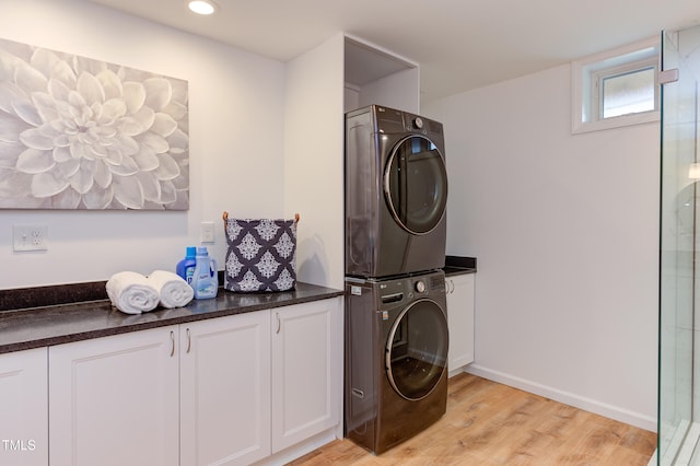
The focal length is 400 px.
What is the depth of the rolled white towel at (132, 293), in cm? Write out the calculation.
Edge pixels: (106, 292), (158, 293)
True size ~ 21.5 cm
Apparent size = sqrt((158 - 106)**2 + (293 - 292)**2) = 52 px
Distance from the camera = focal length * true size / apparent size = 400 * 21.5 / 52 = 165.4 cm
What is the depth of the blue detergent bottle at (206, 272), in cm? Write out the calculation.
Edge pixels: (202, 246), (205, 299)
True size ~ 25.9 cm
Apparent size = sqrt((205 - 202)**2 + (299 - 246)**2) = 53 px
Distance from the camera = focal length * true size / apparent size = 400 * 25.9 / 53 = 195.5 cm
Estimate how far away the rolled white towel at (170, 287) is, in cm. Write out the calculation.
Edge pixels: (147, 277), (193, 298)
True size ~ 22.3 cm
Apparent size = sqrt((193 - 147)**2 + (298 - 277)**2) = 51 px
Distance from the camera = focal length * true size / apparent size = 400 * 22.3 / 51 = 174.9 cm
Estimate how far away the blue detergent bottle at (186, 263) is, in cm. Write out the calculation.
Edge pixels: (195, 246), (186, 281)
True size ~ 18.7 cm
Apparent size = sqrt((195 - 186)**2 + (281 - 246)**2) = 36 px
Distance from the camera = focal length * true size / apparent size = 400 * 18.7 / 36 = 207.8 cm
